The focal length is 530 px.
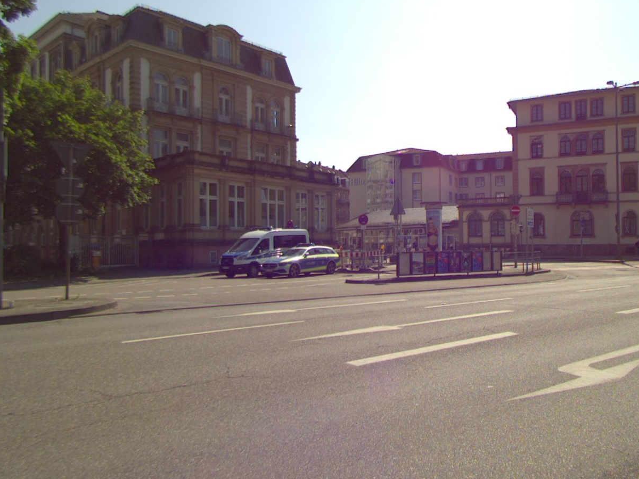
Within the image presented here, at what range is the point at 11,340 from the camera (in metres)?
8.46

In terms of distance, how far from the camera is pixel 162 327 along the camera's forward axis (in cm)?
936

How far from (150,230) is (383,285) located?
23133mm

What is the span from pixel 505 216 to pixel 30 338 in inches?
2078

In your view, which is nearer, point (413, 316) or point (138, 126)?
point (413, 316)

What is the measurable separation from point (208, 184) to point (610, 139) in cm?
3803

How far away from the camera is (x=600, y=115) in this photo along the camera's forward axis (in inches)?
1961

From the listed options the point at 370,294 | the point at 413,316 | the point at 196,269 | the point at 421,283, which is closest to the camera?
the point at 413,316

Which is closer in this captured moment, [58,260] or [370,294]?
[370,294]

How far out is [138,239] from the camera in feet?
127

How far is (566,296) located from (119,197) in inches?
930

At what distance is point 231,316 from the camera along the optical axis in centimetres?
1048

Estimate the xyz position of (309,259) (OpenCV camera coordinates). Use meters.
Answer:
(-0.49, 0.96, 26.80)

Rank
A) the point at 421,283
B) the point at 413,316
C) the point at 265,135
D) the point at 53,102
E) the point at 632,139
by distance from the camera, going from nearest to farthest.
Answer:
the point at 413,316, the point at 421,283, the point at 53,102, the point at 265,135, the point at 632,139

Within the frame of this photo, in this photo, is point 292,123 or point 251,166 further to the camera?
point 292,123

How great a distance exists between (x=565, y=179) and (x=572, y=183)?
2.59 ft

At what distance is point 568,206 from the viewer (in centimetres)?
5090

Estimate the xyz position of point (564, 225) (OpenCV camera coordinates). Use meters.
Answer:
(24.69, -1.34, 51.05)

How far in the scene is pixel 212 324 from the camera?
9599 mm

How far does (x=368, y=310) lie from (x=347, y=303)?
1.58 meters

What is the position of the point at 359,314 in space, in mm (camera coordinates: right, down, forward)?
(773, 1389, 10224)

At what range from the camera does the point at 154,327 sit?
30.5 feet

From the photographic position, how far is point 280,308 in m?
11.4
